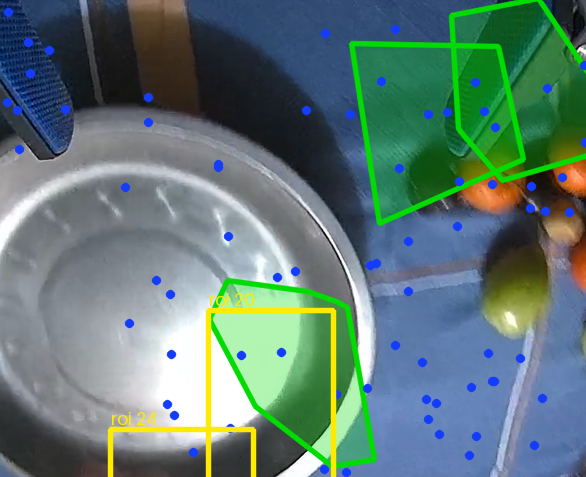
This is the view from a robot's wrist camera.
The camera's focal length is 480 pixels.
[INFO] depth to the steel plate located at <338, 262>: 215 mm.
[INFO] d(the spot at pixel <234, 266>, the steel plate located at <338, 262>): 57 mm.
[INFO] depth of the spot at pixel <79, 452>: 245 mm.
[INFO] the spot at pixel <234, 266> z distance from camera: 242 mm.
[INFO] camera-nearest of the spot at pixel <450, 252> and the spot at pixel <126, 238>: The spot at pixel <126, 238>.
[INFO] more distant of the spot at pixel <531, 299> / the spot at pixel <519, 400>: The spot at pixel <519, 400>.
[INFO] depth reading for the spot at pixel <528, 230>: 267 mm.
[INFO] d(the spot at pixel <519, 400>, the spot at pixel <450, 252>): 155 mm.
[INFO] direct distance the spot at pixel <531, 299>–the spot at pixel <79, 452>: 280 mm.
